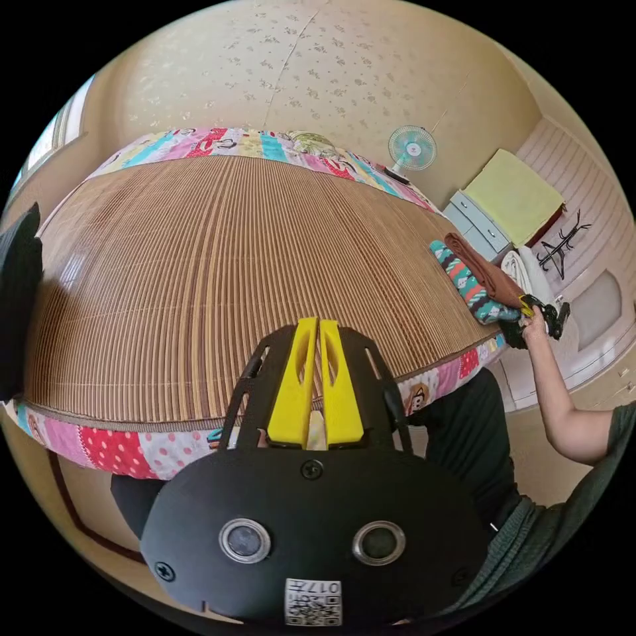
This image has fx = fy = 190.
1. The surface at column 176, row 371 to the surface at column 242, row 200, how far?
around 0.424 meters
2. Given the surface at column 164, row 377 and the surface at column 405, row 170, return the one farther from the camera.
the surface at column 405, row 170
3. From the camera's point of view, is the surface at column 176, row 371 or the surface at column 317, row 292 farther away?
the surface at column 317, row 292
4. Depth to the surface at column 204, row 369, please.
around 0.196 meters
